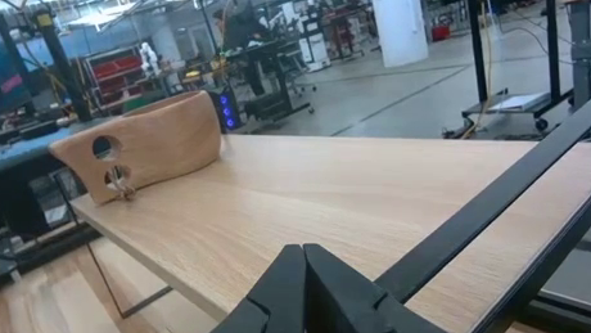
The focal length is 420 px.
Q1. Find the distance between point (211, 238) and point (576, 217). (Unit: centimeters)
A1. Approx. 17.4 cm

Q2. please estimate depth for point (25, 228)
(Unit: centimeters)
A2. Approx. 93.6 cm

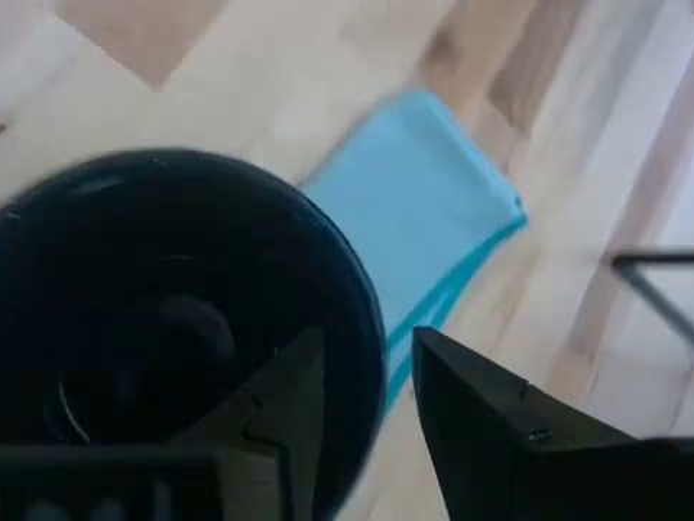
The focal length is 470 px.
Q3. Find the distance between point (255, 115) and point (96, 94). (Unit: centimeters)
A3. Approx. 6.7 cm

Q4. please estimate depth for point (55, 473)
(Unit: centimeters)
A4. Approx. 3.4 cm

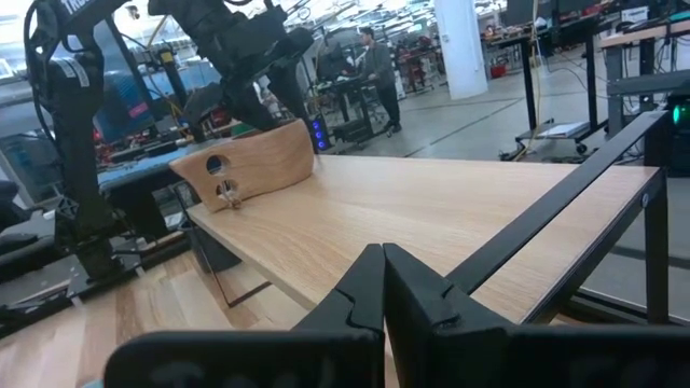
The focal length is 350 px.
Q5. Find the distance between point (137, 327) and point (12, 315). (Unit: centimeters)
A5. Approx. 30.9 cm

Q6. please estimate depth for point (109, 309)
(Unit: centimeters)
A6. Approx. 57.3 cm

